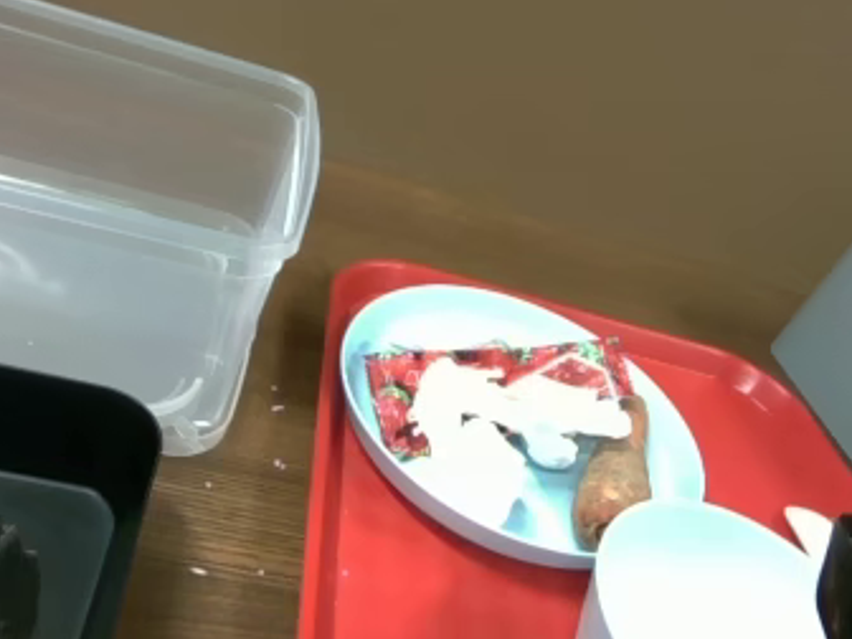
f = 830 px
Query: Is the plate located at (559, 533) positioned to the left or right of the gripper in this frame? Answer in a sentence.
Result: From the hand's current position, the plate located at (559, 533) is to the right.
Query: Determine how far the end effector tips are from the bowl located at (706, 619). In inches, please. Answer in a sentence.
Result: Measured from the fingertips, the bowl located at (706, 619) is 10.7 in away.
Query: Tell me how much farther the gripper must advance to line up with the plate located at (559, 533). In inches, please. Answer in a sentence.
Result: Projected onto the approach axis, the distance from the fingertips to the plate located at (559, 533) comes to 7.6 in.
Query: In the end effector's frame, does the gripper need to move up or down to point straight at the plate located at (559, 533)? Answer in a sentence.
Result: In the tool frame, the vertical direction toward the plate located at (559, 533) is down.
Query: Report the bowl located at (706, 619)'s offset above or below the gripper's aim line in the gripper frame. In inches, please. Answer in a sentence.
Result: The up/down offset of the bowl located at (706, 619) from the tool axis, in the end effector's frame, is 7.6 in down.
